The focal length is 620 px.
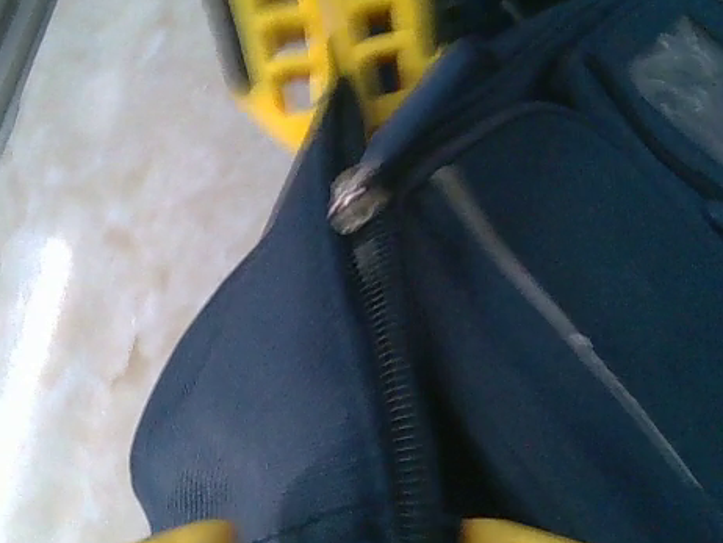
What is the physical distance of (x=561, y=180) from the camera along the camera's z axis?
0.196 meters

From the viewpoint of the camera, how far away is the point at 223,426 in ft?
0.410

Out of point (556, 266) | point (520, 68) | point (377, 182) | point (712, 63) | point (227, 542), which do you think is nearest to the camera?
point (227, 542)

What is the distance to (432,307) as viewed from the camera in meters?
0.158

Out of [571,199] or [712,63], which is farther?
[712,63]

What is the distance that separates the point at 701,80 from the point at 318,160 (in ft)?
0.780

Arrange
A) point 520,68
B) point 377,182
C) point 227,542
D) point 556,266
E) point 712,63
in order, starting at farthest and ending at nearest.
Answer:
point 712,63 → point 520,68 → point 556,266 → point 377,182 → point 227,542

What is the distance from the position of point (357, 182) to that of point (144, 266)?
180mm

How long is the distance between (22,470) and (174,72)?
8.43 inches

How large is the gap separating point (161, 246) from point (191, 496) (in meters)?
0.187

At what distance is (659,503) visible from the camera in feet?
0.504

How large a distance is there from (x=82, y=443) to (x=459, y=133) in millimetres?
191

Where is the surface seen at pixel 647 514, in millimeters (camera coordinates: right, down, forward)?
(72, 61, 152)

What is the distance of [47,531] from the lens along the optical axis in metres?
0.229

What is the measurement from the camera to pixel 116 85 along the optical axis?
327 mm

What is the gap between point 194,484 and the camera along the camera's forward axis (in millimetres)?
124

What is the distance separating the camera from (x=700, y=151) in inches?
10.63

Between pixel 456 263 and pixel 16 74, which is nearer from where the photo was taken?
pixel 456 263

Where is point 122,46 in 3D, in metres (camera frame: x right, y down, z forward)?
(-0.129, -0.122, 0.339)

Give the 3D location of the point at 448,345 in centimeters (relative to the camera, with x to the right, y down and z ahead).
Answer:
(2.2, 1.9, 15.6)

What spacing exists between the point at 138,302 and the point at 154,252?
26 mm

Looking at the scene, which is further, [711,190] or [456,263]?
[711,190]

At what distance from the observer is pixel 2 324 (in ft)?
0.856
